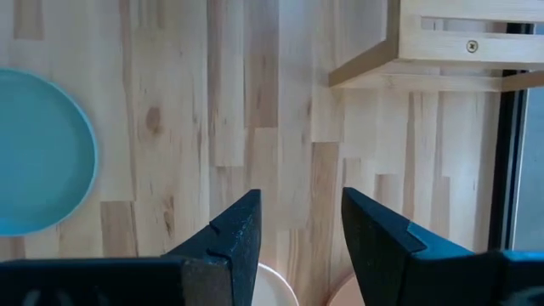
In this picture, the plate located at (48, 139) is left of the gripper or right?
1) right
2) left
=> 2
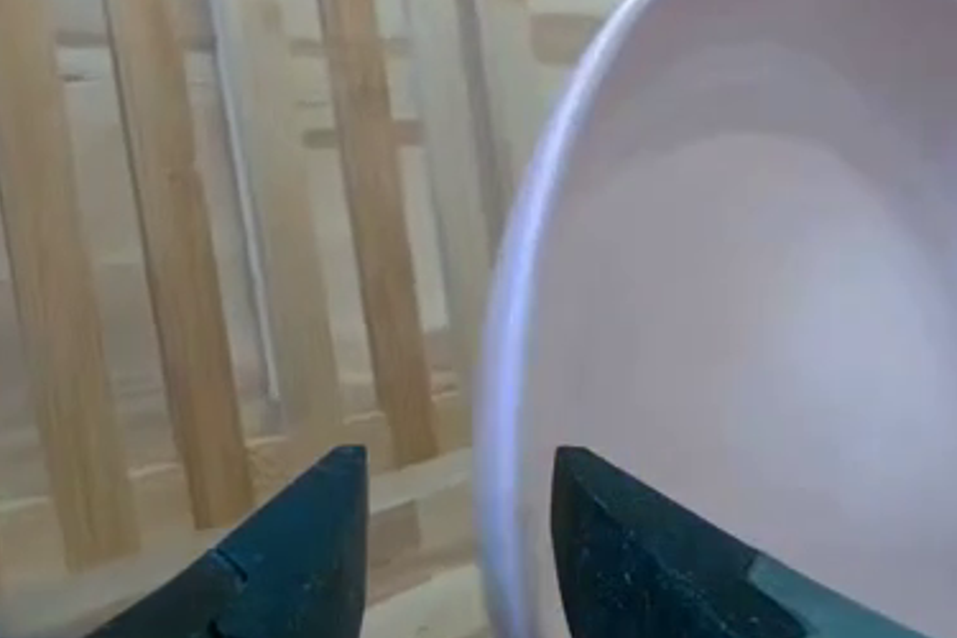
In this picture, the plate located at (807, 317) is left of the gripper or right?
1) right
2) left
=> 1
